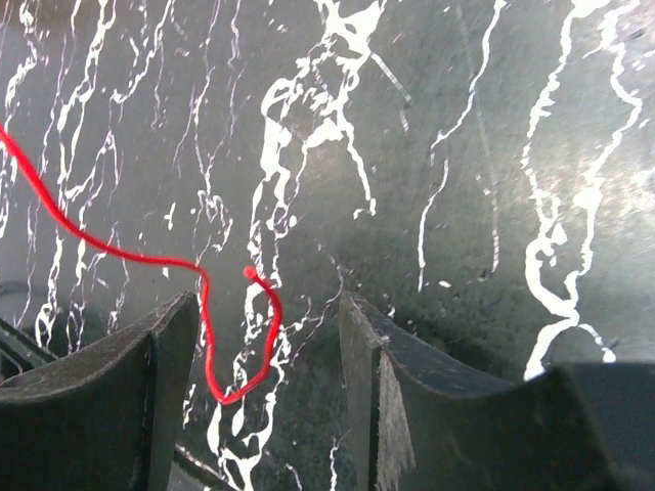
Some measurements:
Camera-to-spot at column 295, row 335 range?
Answer:
8.5 inches
What's the camera's distance to the spot at column 42, row 226?
Answer:
13.7 inches
Which is nearer in depth, the spot at column 525, row 60 or the spot at column 206, row 148?
Answer:
The spot at column 525, row 60
